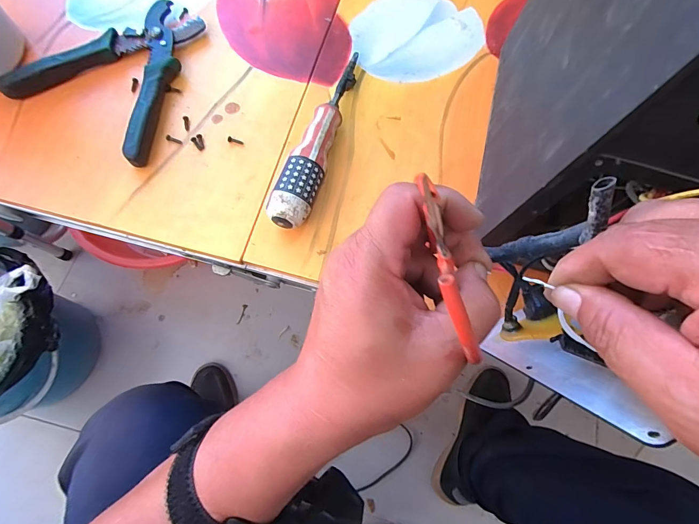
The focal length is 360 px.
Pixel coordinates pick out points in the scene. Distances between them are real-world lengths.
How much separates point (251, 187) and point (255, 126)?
0.060m

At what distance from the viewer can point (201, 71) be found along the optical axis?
1.046 ft

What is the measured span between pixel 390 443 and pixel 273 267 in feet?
1.989

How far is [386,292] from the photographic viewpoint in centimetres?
15.5

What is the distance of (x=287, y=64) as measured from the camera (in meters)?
0.330

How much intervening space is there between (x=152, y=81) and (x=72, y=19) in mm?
121

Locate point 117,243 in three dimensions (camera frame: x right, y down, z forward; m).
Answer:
(-0.477, -0.038, 0.730)

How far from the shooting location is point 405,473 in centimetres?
72.7

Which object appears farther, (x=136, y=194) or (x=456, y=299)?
(x=136, y=194)

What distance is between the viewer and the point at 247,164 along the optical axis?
300 millimetres

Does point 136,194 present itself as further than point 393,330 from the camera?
Yes

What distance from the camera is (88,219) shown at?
0.930 ft

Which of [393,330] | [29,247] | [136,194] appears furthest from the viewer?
[29,247]

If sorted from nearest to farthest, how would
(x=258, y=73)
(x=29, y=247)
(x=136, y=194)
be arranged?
(x=136, y=194) < (x=258, y=73) < (x=29, y=247)

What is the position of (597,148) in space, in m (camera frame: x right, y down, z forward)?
(0.112, -0.051, 0.161)

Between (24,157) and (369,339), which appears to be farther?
(24,157)

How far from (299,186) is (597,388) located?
210mm

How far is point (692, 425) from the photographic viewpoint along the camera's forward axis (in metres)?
0.112

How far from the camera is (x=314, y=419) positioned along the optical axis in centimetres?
16.8

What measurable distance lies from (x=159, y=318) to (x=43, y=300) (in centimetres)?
24.4

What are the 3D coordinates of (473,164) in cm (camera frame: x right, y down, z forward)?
(11.1, -8.8, 32.0)

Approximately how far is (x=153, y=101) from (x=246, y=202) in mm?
120

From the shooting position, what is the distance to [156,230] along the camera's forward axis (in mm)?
283
